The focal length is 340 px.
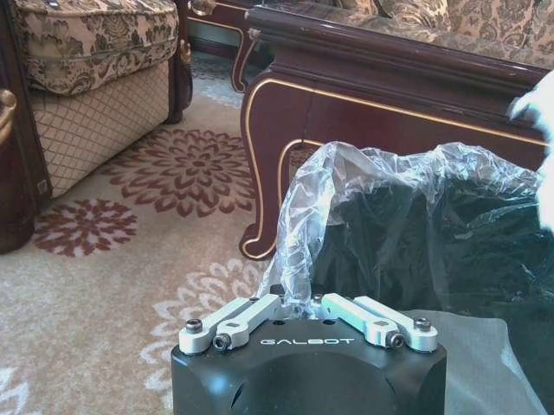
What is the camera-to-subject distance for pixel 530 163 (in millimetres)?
559

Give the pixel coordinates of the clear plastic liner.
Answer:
[371,185]
